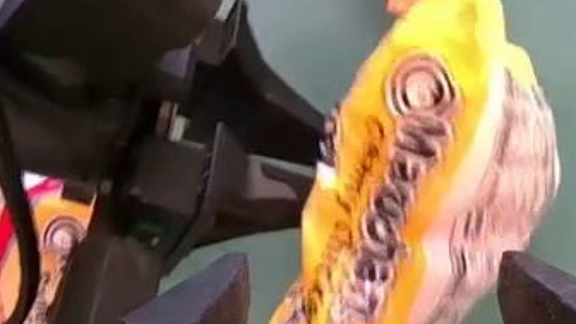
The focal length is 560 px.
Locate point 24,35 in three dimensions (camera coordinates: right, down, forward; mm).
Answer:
(-61, -29, 137)

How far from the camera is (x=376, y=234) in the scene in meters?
0.114

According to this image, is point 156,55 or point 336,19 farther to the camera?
point 336,19

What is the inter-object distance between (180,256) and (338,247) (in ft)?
0.207

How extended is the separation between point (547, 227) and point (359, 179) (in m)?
0.088

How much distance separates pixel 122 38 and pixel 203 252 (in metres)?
0.154

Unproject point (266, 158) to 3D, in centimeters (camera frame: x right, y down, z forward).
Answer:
(-0.8, -0.1, 21.6)

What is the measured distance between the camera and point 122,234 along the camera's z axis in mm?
158

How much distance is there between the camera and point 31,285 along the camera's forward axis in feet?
0.484

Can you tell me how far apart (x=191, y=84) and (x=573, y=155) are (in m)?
0.130

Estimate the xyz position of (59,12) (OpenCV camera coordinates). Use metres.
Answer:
(-0.051, -0.033, 0.131)

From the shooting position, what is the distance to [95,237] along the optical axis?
0.449 ft

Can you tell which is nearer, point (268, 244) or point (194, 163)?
point (194, 163)

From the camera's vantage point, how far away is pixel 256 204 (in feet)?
0.584

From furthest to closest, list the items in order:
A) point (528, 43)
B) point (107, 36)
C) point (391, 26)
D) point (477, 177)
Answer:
point (391, 26) → point (528, 43) → point (107, 36) → point (477, 177)

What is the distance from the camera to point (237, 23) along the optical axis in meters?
0.197

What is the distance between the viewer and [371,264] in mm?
114

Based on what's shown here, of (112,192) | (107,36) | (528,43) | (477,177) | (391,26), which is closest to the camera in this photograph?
(477,177)

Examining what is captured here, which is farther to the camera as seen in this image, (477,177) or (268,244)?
(268,244)

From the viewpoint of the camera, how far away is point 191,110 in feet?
0.677

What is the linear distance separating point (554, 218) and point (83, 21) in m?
0.146

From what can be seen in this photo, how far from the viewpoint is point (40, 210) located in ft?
0.870

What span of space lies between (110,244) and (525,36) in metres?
0.152
